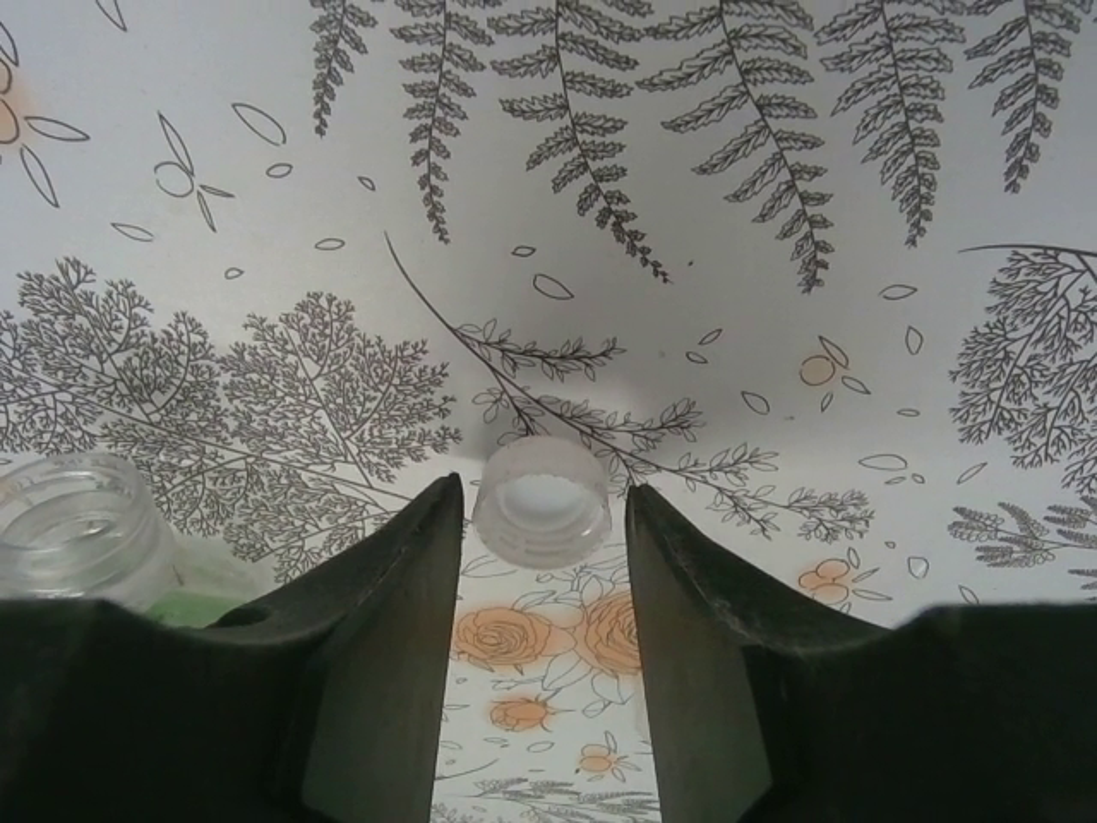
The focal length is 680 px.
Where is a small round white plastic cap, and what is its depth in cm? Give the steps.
Location: (542, 501)
Endpoints: (541, 436), (541, 568)
Span in the image = 568 − 436 = 132 px
Actual span ≈ 2.9 cm
Distance from the camera = focal length × actual span / span in the image = 680 × 2.9 / 132 = 14.9 cm
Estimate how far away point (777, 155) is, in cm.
11.8
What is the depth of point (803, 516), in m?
0.166
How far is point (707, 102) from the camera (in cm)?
11.4
